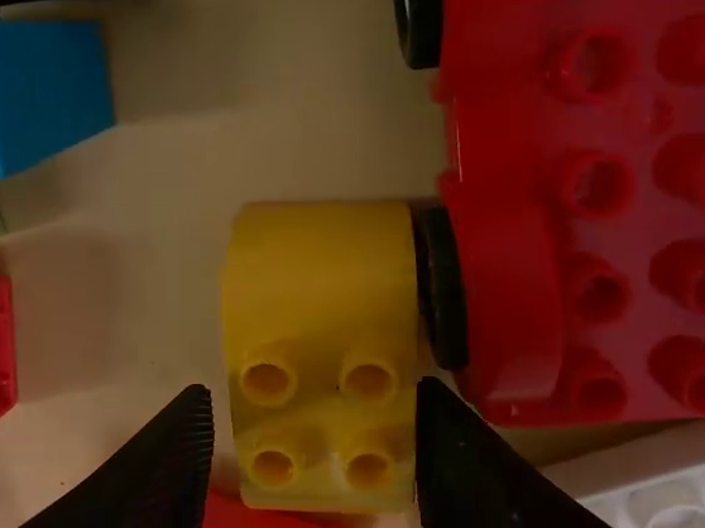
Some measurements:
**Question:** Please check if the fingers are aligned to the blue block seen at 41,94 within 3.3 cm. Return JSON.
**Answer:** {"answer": false}

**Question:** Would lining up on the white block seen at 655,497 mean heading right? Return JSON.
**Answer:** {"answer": true}

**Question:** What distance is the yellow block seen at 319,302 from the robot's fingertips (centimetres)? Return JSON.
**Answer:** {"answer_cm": 2.9}

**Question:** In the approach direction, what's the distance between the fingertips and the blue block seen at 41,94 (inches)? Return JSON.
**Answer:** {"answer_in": 0.2}

